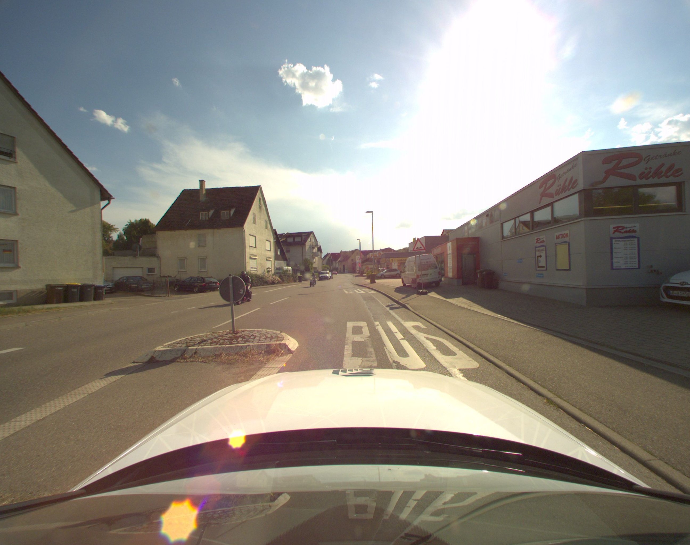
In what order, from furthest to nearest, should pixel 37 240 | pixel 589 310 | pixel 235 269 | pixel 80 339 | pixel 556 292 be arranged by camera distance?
1. pixel 235 269
2. pixel 37 240
3. pixel 556 292
4. pixel 589 310
5. pixel 80 339

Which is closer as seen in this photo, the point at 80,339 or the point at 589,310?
the point at 80,339

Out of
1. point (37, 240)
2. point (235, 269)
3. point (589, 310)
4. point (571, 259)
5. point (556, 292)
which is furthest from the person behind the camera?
point (235, 269)

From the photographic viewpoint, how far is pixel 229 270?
28869 mm

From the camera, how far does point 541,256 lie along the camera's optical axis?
33.7ft

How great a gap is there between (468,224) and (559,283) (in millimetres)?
11036

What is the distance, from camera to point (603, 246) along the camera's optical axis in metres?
7.90

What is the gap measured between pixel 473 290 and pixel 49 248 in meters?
23.4

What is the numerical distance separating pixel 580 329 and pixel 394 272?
38067 mm

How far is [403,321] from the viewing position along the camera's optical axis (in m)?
7.93

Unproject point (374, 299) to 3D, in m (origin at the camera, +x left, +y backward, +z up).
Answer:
(-1.34, -14.25, -1.55)

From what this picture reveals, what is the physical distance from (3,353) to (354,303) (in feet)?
34.0

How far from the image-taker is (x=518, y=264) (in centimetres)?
1210

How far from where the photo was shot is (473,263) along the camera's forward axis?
1727cm

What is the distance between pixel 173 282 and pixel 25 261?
15.7 metres

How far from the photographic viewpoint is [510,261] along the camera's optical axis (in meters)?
13.0

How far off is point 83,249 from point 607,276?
996 inches

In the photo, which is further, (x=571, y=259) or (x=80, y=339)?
(x=571, y=259)

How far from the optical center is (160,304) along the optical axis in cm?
1332

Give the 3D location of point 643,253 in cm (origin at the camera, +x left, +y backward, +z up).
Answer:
(-878, -772, 51)

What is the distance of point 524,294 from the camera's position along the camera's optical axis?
11.1 metres

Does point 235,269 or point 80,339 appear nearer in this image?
point 80,339

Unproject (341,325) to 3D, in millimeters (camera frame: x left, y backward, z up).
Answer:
(242, -7475, -1566)
